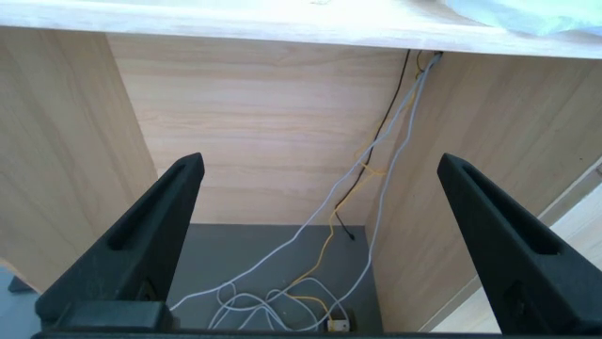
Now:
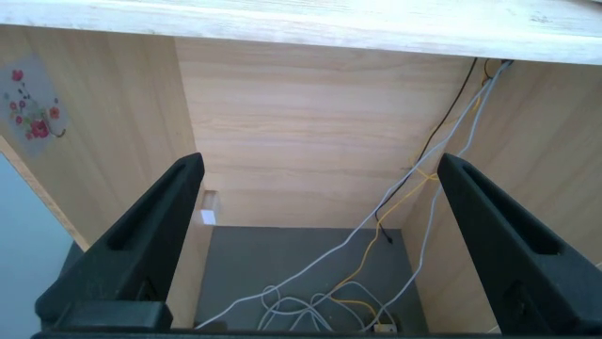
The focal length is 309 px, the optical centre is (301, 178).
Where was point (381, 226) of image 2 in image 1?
[342, 223]
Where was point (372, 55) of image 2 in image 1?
[306, 49]
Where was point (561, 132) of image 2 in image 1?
[476, 123]
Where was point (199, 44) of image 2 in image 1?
[132, 41]
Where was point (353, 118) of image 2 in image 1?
[296, 113]
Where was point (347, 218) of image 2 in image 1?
[306, 215]
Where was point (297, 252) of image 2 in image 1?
[257, 249]
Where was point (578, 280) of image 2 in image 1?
on the gripper
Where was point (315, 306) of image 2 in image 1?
[270, 302]
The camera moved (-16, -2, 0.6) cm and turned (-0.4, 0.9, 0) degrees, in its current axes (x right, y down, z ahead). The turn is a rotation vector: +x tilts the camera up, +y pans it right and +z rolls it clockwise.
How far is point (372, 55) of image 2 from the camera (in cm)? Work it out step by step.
Match in image 1: (306, 49)
Lens distortion: small
Without the rotation = (306, 49) rotated by (0.4, -0.9, 0) degrees = (301, 46)
Shift in x = 301 - 372 = -71 px
Pixels from centre = 301 - 301 = 0 px
Depth = (focal length * move right - pixels from centre * move ahead) / shift = (309 * (-16) - 0 * 0.6) / (-71) = (-4944 - 0) / (-71) = -4944 / (-71) = 69.6 cm
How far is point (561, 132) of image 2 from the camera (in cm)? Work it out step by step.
Match in image 1: (476, 123)
Lens distortion: small
Without the rotation = (476, 123) rotated by (0.4, -0.9, 0) degrees = (470, 121)
Shift in x = 470 - 561 = -91 px
Pixels from centre = 470 - 301 = 169 px
Depth = (focal length * move right - pixels from centre * move ahead) / shift = (309 * (-16) - 169 * 0.6) / (-91) = (-4944 - 101.4) / (-91) = -5045.4 / (-91) = 55.4 cm
